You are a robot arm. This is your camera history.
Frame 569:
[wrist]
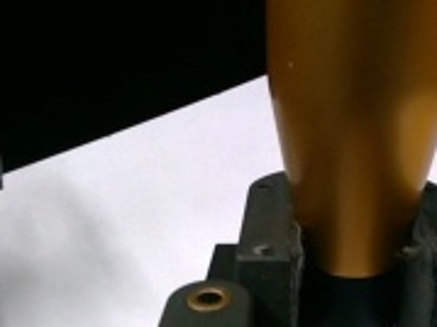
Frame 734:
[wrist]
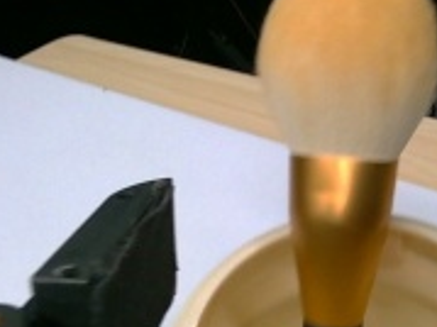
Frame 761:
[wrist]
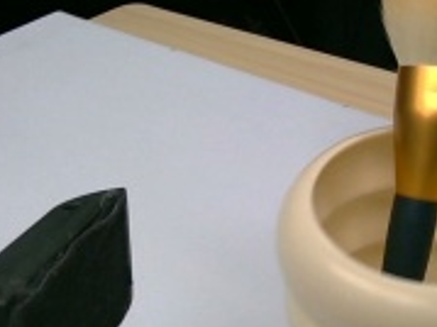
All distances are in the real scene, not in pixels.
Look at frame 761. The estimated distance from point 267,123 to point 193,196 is 0.089 m.
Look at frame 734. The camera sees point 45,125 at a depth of 0.445 m.
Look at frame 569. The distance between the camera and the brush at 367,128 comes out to 0.067 m.
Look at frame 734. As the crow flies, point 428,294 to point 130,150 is 0.270 m.
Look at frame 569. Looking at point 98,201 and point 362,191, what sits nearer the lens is point 362,191.
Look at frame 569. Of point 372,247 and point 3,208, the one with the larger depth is point 3,208.
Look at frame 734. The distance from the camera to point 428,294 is 0.160 m.
